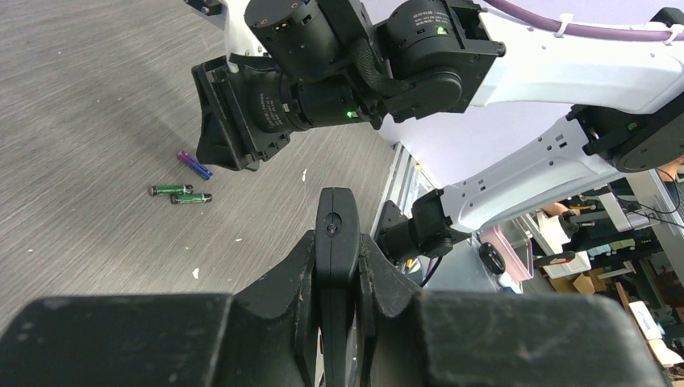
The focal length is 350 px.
Question: For the spot at pixel (184, 277) and the spot at pixel (326, 77), whose distance to the camera is larger?
Answer: The spot at pixel (184, 277).

Question: Say the depth of the spot at pixel (208, 34). (Unit: mm) No need to be exact.
Answer: Looks like 514 millimeters.

Question: What's the camera depth reading for the spot at pixel (224, 120) (mm)? No need to be exact.
Answer: Its depth is about 312 millimeters.

Question: depth of the spot at pixel (274, 334)
(Unit: mm) No need to be exact.
Answer: About 48 millimeters from the camera.

